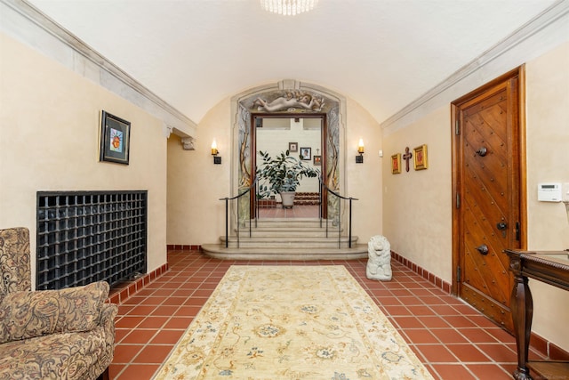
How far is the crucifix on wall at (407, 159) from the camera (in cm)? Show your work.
Endpoints: (409, 147), (405, 169)
Physical span ~ 32.3 cm
Apparent span = sqrt((409 - 405)**2 + (169 - 147)**2) = 22 px
Focal length ~ 270 px
Depth = focal length * physical span / apparent span = 270 * 32.3 / 22 = 396.4 cm
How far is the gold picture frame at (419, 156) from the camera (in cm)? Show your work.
Endpoints: (420, 145), (421, 170)
Physical span ~ 33.3 cm
Apparent span = sqrt((421 - 420)**2 + (170 - 145)**2) = 25 px
Depth = focal length * physical span / apparent span = 270 * 33.3 / 25 = 359.6 cm
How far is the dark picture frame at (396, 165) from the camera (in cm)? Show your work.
Endpoints: (395, 153), (396, 174)
Physical span ~ 33.9 cm
Apparent span = sqrt((396 - 395)**2 + (174 - 153)**2) = 21 px
Depth = focal length * physical span / apparent span = 270 * 33.9 / 21 = 435.9 cm
